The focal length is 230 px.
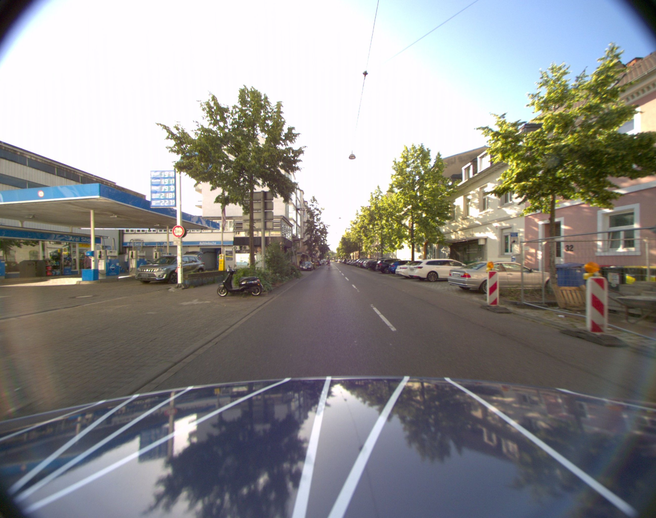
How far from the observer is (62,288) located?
1145cm

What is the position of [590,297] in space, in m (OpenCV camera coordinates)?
(4.79, 0.66, 4.22)

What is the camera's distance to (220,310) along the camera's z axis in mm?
7623

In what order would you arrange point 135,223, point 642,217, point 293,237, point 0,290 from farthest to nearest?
point 293,237 → point 135,223 → point 0,290 → point 642,217

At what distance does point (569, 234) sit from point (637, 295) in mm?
8611

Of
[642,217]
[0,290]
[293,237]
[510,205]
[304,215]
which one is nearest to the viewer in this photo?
[642,217]

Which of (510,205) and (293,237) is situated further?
(293,237)

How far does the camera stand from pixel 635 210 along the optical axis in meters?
9.34

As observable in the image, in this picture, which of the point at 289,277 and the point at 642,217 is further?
the point at 289,277

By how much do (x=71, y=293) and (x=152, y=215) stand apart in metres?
5.65

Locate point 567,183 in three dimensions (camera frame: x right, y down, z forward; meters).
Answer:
(7.24, -2.38, 7.02)

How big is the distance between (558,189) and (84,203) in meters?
18.8

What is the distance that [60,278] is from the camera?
53.0 ft

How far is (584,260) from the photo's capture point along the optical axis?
11251mm

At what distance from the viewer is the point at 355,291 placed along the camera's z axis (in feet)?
38.5

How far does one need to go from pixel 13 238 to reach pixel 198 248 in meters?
17.4

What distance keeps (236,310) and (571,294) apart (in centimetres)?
1023

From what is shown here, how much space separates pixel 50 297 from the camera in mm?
9295

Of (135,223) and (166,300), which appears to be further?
(135,223)

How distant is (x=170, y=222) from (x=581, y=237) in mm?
24154

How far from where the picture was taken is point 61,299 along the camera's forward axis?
347 inches

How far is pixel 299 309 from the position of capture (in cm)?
775

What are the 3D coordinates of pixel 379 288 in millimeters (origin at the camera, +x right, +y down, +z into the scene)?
(2782, 1516, 12766)
